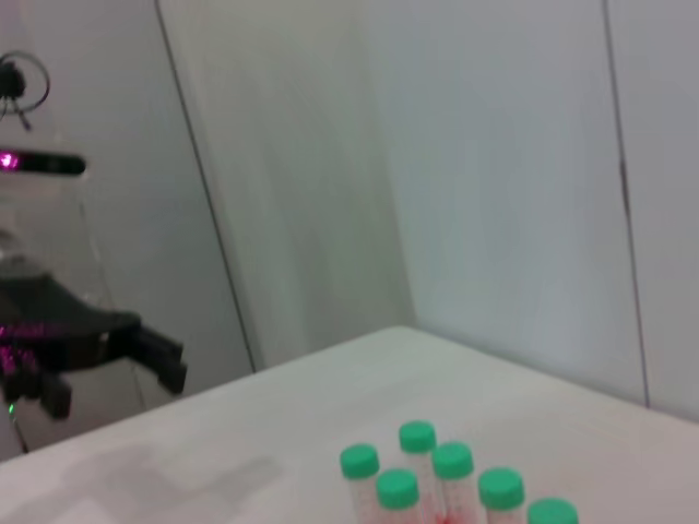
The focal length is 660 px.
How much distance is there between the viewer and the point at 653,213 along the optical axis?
0.536 metres

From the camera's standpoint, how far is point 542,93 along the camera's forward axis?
0.598m

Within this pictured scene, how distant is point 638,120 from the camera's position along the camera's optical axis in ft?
1.723

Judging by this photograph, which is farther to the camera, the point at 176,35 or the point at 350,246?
the point at 176,35

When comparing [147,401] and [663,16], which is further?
[147,401]

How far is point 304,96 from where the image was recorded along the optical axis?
1.241m

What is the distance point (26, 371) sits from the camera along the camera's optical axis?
0.455 m

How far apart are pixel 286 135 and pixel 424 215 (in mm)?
614

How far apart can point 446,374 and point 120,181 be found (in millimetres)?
1258

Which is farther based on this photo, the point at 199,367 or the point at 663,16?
the point at 199,367

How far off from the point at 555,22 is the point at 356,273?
74.4 cm

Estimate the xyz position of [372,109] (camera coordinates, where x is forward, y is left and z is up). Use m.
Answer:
(0.835, -0.020, 0.195)

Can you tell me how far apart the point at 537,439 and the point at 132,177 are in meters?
1.427

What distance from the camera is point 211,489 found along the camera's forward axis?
591 millimetres

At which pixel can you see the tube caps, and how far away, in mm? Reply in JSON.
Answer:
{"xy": [436, 468], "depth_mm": 386}

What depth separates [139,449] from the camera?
27.49 inches

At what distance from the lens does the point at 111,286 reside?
68.48 inches

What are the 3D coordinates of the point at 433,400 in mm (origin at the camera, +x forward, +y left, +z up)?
(693, -79, -142)
